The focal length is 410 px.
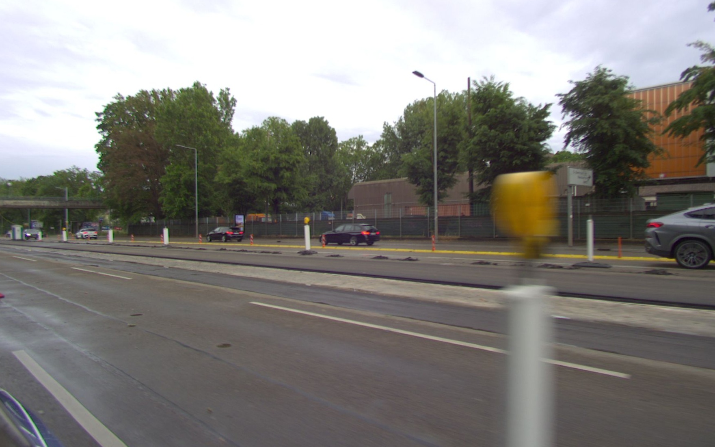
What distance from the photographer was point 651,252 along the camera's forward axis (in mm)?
10867

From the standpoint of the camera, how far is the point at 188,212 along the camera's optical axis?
51644 millimetres

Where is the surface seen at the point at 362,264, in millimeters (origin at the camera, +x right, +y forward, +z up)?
(149, 11422, -1125)

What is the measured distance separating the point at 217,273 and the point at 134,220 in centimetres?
5828

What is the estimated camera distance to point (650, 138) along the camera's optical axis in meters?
22.2

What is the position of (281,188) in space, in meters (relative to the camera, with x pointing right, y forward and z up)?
(-7.73, 40.81, 3.47)

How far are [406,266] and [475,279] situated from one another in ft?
7.46

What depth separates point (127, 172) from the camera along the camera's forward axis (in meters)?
63.0

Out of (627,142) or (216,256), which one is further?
(627,142)

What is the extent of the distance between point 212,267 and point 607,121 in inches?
813

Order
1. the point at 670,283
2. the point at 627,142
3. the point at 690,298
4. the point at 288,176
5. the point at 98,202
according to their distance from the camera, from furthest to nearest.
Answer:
the point at 98,202, the point at 288,176, the point at 627,142, the point at 670,283, the point at 690,298

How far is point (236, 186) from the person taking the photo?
45.1 m

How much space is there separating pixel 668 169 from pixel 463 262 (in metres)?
36.4

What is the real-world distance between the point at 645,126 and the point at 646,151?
1.36 m

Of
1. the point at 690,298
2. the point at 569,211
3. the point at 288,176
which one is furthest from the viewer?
the point at 288,176

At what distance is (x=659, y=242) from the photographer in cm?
1074

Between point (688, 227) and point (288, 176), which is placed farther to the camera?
point (288, 176)

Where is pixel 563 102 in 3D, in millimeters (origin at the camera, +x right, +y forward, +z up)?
(583, 1150, 331)

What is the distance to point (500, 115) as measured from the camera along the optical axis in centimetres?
125

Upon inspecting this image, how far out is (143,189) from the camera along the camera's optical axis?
62128 mm

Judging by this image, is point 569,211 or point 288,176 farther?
point 288,176

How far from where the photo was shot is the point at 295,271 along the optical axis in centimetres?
1102

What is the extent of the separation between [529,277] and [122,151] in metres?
66.1
